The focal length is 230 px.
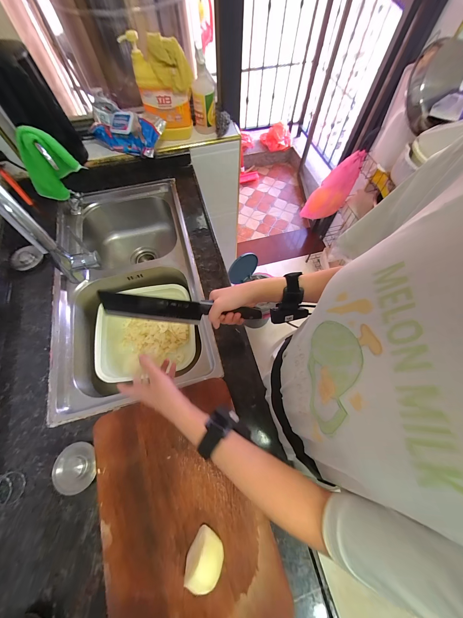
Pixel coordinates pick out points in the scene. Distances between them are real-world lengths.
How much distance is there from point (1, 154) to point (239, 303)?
0.84 metres

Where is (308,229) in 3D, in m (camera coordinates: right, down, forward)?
(0.587, -0.608, 1.757)

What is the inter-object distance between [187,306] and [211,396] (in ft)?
0.67

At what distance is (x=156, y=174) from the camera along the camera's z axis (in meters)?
0.83

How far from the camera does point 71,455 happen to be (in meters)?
0.44

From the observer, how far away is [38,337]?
1.867 ft

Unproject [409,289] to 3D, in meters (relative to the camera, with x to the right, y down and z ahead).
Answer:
(0.141, -0.016, 0.183)

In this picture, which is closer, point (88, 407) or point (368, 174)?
point (88, 407)

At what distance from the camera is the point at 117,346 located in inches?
30.33

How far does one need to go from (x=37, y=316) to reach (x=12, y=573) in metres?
0.49

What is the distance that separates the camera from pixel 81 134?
0.80 metres

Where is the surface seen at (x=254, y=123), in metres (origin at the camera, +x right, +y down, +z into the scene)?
(0.218, -1.754, 2.170)

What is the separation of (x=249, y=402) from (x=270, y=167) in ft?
7.66

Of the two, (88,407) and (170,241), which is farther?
(170,241)

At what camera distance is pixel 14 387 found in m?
0.52

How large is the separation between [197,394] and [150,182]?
2.450 feet

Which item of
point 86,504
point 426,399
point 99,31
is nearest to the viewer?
point 426,399

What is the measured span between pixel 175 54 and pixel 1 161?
23.64 inches

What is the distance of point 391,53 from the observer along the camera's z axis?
96.0 cm

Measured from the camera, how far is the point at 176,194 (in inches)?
31.52

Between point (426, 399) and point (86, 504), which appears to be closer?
point (426, 399)

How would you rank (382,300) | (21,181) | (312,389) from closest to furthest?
(382,300) → (312,389) → (21,181)

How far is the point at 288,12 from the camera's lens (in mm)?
1755
